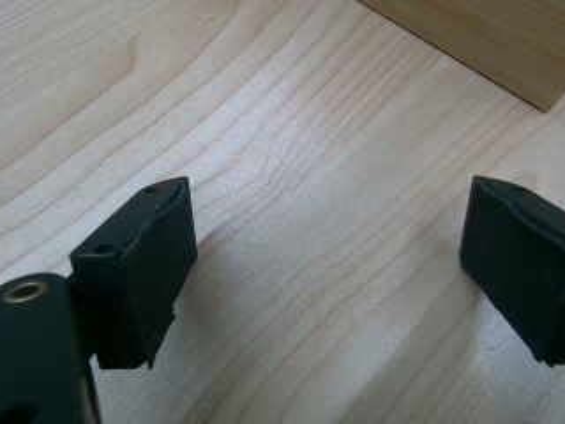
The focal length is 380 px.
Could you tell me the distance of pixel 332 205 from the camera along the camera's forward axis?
0.108m

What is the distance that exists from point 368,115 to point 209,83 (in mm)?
54

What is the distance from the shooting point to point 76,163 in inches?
4.63

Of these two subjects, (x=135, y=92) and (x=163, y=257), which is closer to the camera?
(x=163, y=257)

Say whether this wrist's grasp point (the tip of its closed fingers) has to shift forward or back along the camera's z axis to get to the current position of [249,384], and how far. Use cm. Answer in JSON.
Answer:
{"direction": "back", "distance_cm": 1.8}

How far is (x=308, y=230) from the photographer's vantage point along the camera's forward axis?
0.344 ft

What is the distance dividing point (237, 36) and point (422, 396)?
0.417 feet

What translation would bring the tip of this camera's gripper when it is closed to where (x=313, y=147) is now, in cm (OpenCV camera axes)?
(-0.1, -1.5, 0.9)

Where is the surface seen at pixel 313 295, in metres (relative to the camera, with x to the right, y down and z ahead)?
(0.008, 0.021, 0.097)

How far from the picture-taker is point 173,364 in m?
0.092

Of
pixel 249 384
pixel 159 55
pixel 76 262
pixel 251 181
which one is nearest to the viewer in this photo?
pixel 76 262

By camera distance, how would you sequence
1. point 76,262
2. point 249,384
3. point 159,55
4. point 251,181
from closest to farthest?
point 76,262 < point 249,384 < point 251,181 < point 159,55

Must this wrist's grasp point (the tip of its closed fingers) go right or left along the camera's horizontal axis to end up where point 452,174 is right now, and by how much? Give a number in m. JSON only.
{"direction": "right", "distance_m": 0.040}

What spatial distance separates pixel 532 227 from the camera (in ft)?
0.215

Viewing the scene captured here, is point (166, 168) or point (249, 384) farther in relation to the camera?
point (166, 168)

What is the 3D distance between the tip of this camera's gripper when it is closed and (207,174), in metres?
0.034

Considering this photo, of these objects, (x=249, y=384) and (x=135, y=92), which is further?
(x=135, y=92)

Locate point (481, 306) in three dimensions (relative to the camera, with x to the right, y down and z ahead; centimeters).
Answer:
(5.0, 2.4, 9.4)

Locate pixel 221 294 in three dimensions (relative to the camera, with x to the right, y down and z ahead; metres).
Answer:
(-0.015, 0.021, 0.099)

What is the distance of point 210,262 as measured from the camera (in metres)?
0.102

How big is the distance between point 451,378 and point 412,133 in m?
0.070

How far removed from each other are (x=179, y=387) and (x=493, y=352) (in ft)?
0.246

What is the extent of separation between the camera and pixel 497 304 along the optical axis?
0.076 meters

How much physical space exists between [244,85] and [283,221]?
0.051 metres

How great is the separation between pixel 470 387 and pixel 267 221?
64 mm

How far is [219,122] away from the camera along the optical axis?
0.400 feet

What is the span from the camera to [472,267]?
0.092m
